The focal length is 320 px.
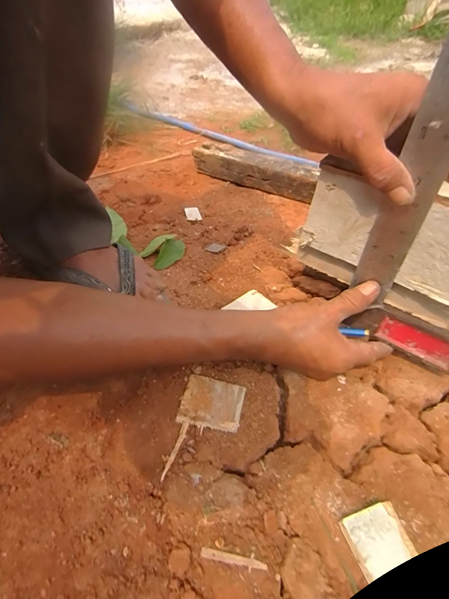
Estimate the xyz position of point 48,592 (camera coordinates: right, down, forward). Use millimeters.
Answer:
(-114, 190, 205)

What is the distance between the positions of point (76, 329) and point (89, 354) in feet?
0.067

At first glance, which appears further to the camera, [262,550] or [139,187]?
[139,187]

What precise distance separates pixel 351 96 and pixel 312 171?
0.381m

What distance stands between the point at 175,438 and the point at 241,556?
102mm

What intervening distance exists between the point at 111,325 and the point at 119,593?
6.91 inches

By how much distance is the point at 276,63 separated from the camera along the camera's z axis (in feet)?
0.842

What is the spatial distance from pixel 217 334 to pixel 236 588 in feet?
0.573

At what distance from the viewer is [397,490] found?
0.255 metres

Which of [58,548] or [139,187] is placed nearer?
[58,548]

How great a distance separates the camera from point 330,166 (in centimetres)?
28.1

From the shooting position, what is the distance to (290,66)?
0.254 meters

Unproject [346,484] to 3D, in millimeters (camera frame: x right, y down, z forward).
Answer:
(102, 155, 265)

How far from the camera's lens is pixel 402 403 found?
0.312 m

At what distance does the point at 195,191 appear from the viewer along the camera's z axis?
667 millimetres

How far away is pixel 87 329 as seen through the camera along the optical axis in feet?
0.757

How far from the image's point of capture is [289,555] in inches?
8.75

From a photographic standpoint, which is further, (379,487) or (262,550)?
(379,487)

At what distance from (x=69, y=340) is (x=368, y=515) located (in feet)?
0.829

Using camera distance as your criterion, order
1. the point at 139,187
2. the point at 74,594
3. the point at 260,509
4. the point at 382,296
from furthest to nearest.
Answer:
1. the point at 139,187
2. the point at 382,296
3. the point at 260,509
4. the point at 74,594

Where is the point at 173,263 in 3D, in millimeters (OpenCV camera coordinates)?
(-77, -53, 473)

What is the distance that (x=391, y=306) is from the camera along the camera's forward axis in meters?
0.326

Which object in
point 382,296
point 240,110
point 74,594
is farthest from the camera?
point 240,110
